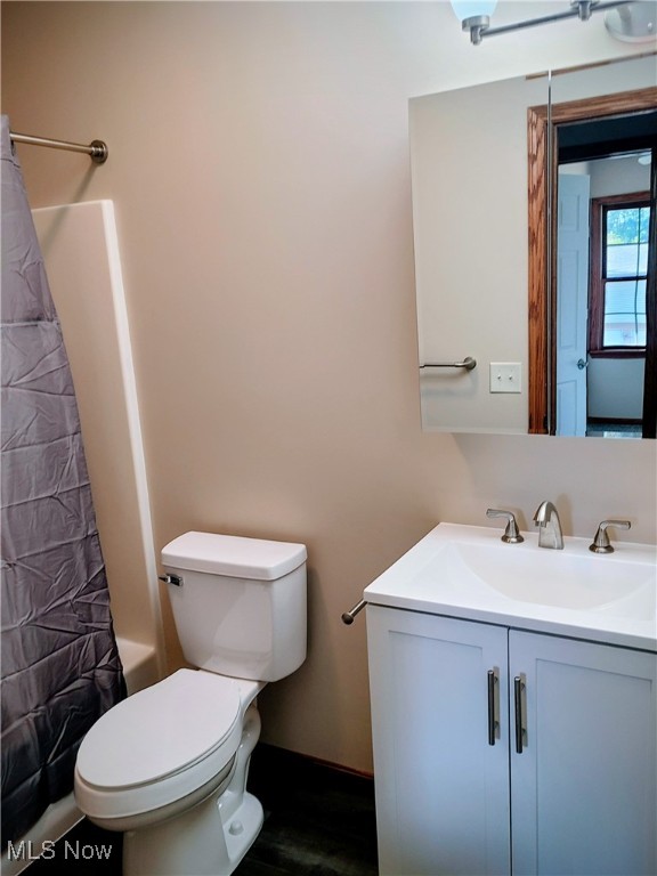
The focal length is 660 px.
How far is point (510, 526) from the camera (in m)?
1.610
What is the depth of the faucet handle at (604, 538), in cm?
151.6
